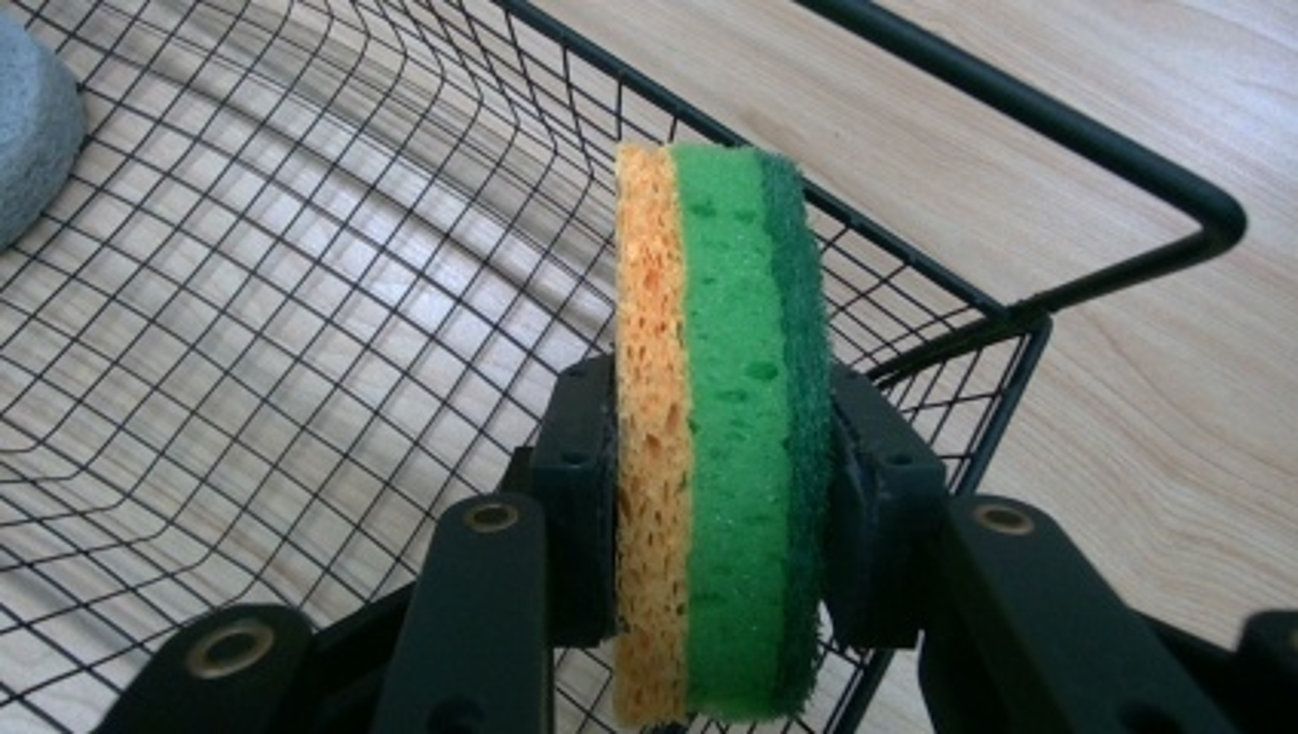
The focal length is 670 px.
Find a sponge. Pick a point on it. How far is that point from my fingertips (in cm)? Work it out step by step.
Where the fingertips would meet: pixel (699, 417), depth ≈ 11.2 cm
Sponge: pixel (724, 344), depth ≈ 7.5 cm
Forward = object depth - fingertip depth = 7.5 - 11.2 = -3.7 cm
Right of the fingertips ≈ 0.0 cm
Down from the fingertips ≈ -1.1 cm
Straight-line distance = sqrt(forward^2 + right^2 + down^2) = sqrt((-3.7)^2 + 0.0^2 + (-1.1)^2) = 3.9 cm
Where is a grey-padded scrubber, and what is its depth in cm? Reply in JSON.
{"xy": [41, 114], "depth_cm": 17.3}
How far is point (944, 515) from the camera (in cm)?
7.1
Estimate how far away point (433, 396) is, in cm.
18.1
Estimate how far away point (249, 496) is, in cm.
17.2
